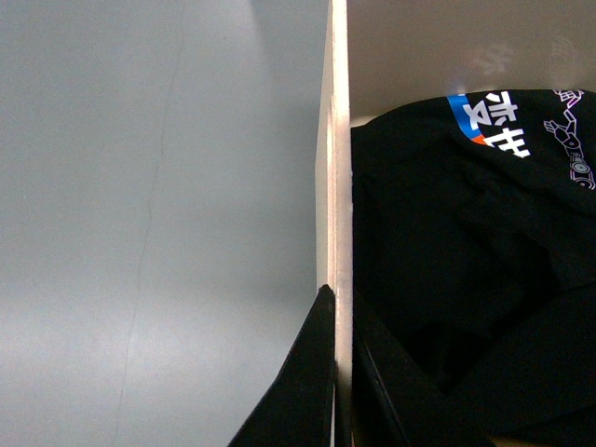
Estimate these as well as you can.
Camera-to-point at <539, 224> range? 26.0 centimeters
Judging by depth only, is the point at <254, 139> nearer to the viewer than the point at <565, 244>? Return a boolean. false
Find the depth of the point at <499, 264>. 26.1 centimeters
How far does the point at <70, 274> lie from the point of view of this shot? 41.1 centimeters
